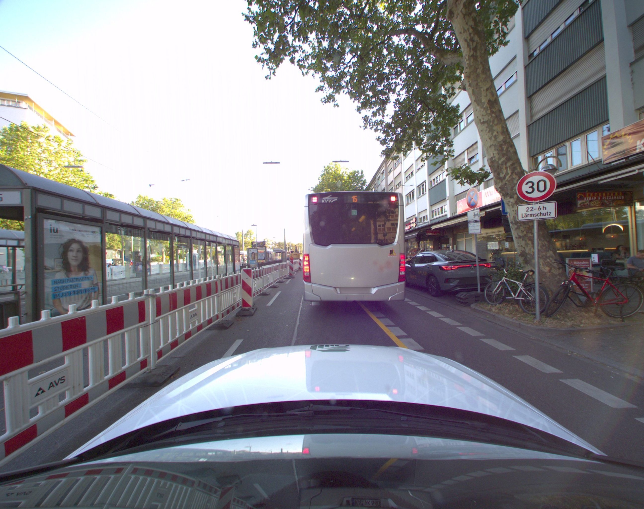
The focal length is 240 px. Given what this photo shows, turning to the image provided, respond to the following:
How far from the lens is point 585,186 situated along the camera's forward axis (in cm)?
825

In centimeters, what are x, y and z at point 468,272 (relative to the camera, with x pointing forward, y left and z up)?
(767, -453, -59)

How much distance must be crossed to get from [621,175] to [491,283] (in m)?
4.51

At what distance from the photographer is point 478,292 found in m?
6.88

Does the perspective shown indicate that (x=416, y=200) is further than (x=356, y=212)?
Yes

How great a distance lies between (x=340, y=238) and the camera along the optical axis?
5821 millimetres

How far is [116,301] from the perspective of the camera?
261 cm

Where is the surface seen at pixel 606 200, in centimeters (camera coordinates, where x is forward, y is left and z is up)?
(788, -915, 171)

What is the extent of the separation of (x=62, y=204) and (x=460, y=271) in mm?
9834

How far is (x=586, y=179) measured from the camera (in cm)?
731

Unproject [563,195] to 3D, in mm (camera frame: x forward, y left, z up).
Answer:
(9297, -9149, 2185)

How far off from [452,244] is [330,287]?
16.3 m

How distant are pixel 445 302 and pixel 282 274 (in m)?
9.56

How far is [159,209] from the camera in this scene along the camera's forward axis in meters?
58.2

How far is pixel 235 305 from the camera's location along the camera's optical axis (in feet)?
20.2

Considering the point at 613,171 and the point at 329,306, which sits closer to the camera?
the point at 329,306

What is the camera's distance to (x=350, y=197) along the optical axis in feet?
19.4

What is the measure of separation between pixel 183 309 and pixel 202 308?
648mm

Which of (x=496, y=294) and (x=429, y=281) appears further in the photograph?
(x=429, y=281)

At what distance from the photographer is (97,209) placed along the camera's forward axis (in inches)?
206

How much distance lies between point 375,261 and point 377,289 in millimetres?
663

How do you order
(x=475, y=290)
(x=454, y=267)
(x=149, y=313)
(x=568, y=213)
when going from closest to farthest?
(x=149, y=313) → (x=475, y=290) → (x=454, y=267) → (x=568, y=213)

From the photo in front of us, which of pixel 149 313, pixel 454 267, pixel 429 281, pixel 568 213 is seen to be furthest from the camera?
pixel 568 213
